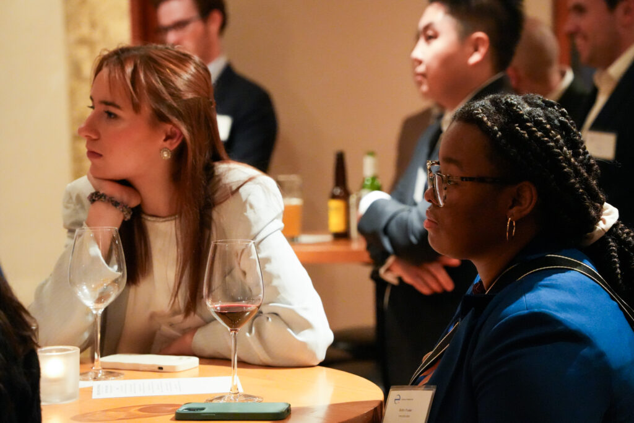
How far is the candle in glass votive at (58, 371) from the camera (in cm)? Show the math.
Opposite edges: (58, 345), (58, 404)
True span across the view ≈ 7.7 cm
Span in the image = 404 − 345 = 59 px
Focal length ≈ 1510 px
Depth = focal length × true span / span in the image = 1510 × 7.7 / 59 = 197.1 cm
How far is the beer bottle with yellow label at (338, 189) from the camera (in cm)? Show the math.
Opposite edges: (339, 150), (337, 239)
True span across the view ≈ 25.0 cm
Span in the image = √((339 − 337)² + (239 − 150)²) = 89 px
Depth = focal length × true span / span in the image = 1510 × 25.0 / 89 = 424.2 cm
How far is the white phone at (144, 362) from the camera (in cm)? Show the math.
Opposite edges: (100, 360), (199, 365)
True span across the view ≈ 14.3 cm
Span in the image = √((199 − 100)² + (365 − 360)²) = 99 px
Depth = focal length × true span / span in the image = 1510 × 14.3 / 99 = 218.1 cm
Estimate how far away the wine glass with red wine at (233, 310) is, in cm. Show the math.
Opposite edges: (233, 240), (233, 402)
True span across the view ≈ 20.9 cm
Span in the image = 402 − 240 = 162 px
Depth = focal length × true span / span in the image = 1510 × 20.9 / 162 = 194.8 cm
